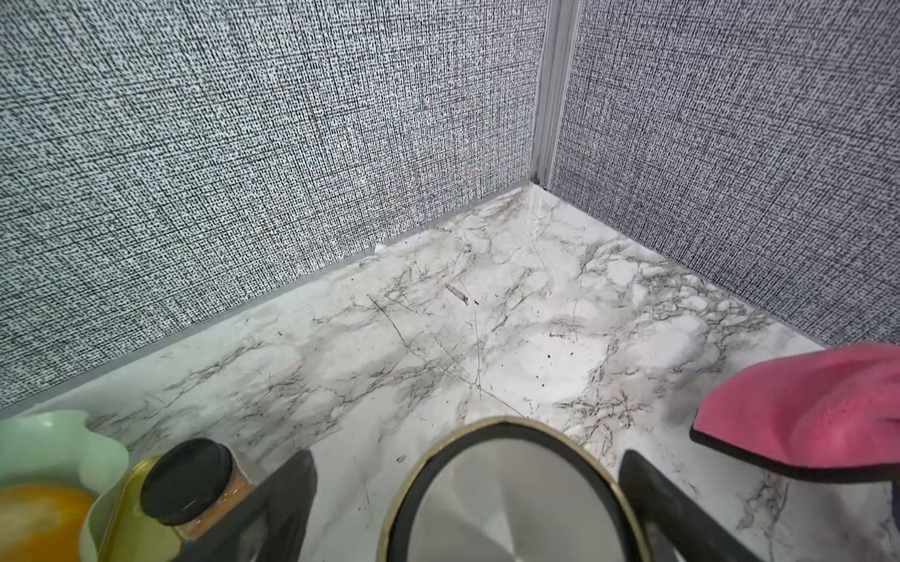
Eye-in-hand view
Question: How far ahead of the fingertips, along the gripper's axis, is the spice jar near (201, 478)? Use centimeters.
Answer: Roughly 5.5 cm ahead of the tips.

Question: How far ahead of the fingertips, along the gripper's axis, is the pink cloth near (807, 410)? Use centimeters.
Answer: Roughly 8.6 cm ahead of the tips.

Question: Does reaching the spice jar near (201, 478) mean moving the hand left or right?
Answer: That's left.

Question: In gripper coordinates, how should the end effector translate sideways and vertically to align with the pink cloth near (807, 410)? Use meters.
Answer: Shift 0.229 m right and 0.073 m down.

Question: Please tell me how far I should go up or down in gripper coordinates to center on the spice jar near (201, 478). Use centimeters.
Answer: Move the gripper 9.1 cm down.

